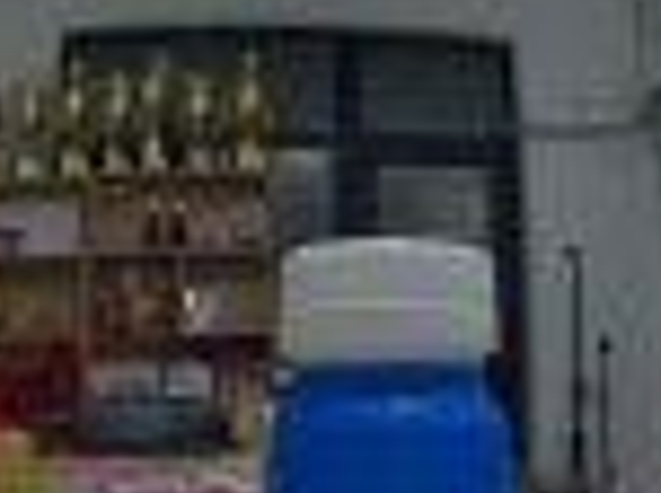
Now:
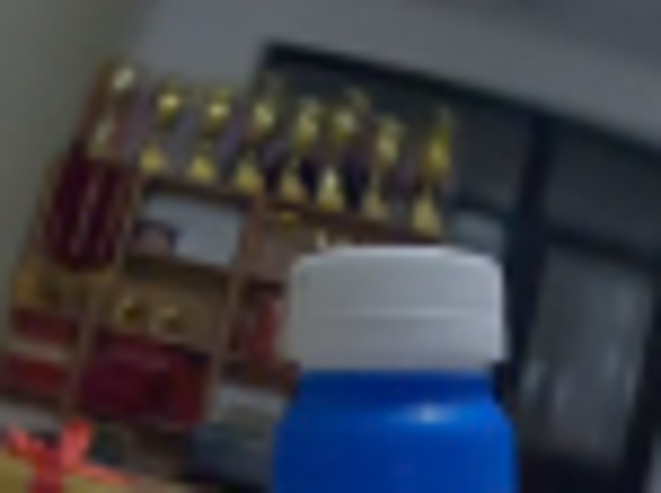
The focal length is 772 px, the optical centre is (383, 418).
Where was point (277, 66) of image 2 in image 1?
[77, 52]
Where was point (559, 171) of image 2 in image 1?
[369, 86]
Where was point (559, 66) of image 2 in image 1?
out of view
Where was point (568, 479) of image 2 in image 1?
hidden
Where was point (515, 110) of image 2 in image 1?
[315, 36]
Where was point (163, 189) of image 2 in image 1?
out of view
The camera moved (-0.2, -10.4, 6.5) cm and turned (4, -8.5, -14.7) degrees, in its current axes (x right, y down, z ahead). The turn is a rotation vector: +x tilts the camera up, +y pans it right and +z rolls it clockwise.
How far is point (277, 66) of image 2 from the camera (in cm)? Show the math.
Same point in image 1: (77, 52)
Lens distortion: too large to triangulate
Estimated depth ≈ 353.4 cm
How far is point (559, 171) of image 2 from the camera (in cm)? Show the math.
Same point in image 1: (369, 86)
Lens distortion: too large to triangulate
Estimated depth ≈ 362.1 cm
